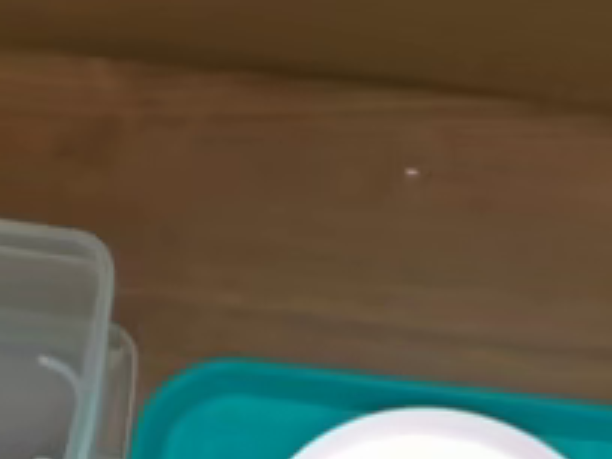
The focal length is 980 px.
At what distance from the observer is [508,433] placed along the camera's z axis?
0.47m

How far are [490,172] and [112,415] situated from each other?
0.864 ft

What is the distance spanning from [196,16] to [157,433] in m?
0.26

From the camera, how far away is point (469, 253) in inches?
21.78

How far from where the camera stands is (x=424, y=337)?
522 mm

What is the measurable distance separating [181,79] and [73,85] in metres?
0.07

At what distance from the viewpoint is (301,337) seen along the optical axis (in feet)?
1.70

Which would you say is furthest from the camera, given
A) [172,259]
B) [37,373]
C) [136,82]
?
[136,82]

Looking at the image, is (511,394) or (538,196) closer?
(511,394)

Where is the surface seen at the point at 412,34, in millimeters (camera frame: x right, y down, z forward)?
(60, -112, 583)

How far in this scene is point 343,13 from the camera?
575mm

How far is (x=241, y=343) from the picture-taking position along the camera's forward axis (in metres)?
0.51

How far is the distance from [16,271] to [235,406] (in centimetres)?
12.8

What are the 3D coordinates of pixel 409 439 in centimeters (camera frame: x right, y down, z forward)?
(5.0, 10.2, 47.2)

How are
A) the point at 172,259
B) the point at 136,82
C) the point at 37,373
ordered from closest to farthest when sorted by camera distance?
the point at 37,373 < the point at 172,259 < the point at 136,82

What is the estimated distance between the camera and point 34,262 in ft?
1.42

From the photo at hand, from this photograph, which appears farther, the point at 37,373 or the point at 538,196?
the point at 538,196

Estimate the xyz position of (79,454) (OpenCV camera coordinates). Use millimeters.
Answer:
(-88, 87, 366)

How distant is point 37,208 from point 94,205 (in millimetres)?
33

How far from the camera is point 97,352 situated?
393 mm

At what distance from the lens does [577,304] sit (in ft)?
1.77

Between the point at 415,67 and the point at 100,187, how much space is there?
20.2cm

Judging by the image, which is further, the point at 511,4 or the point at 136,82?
the point at 136,82
